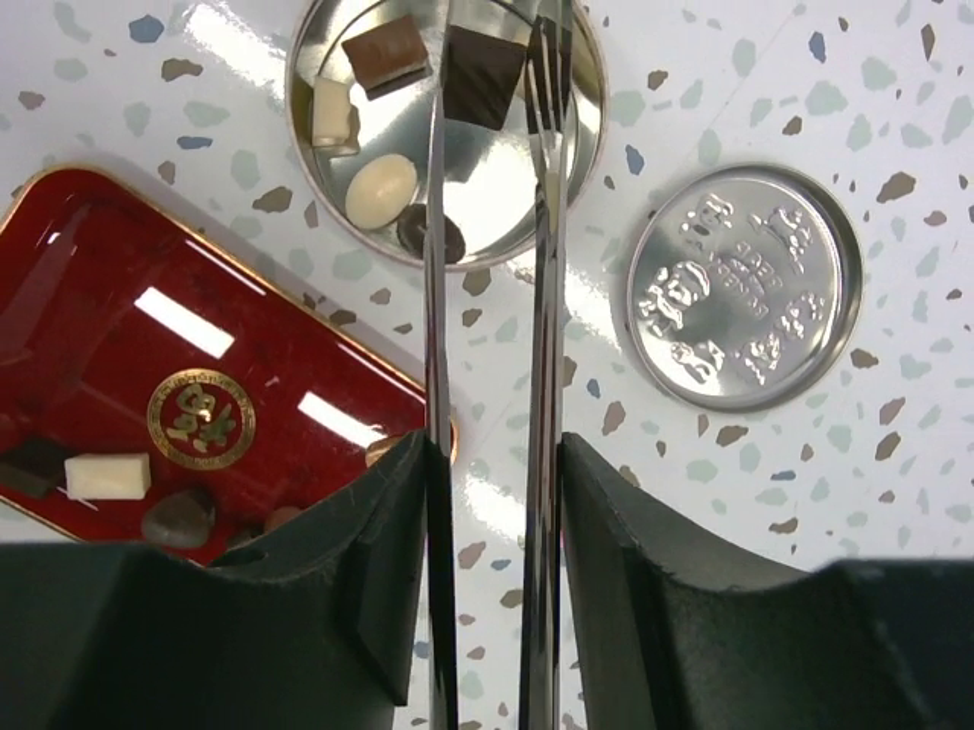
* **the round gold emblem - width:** 0.056 m
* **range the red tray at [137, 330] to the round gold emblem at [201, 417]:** 0.054 m
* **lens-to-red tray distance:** 0.304 m
